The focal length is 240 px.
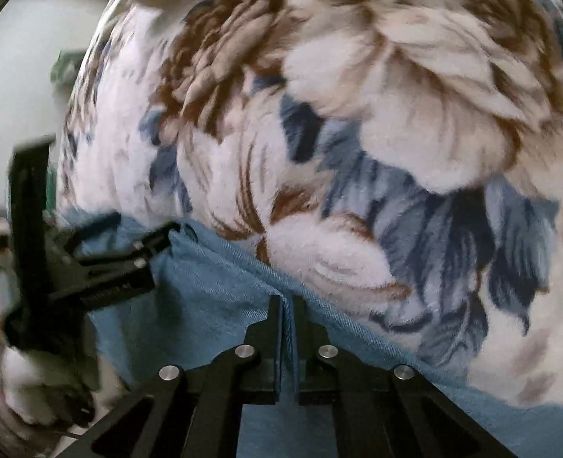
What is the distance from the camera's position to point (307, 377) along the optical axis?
0.204ft

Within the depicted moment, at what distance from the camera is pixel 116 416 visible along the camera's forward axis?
1.49 inches

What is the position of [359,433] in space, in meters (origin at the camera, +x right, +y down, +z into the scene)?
(0.017, 0.045, 0.038)

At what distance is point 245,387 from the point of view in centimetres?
5.9

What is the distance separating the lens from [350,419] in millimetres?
42

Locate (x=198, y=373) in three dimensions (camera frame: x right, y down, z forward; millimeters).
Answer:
(-26, 44, 62)

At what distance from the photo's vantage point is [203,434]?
0.038m

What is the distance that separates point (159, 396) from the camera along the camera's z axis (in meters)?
0.049

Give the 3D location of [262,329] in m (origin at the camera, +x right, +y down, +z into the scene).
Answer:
(-0.007, 0.038, 0.086)

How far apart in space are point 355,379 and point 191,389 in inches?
1.86

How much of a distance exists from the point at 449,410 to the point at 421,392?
1.1 cm

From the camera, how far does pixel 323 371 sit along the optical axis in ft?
0.212

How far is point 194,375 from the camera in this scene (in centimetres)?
6.2

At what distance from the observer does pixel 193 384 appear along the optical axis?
0.059m
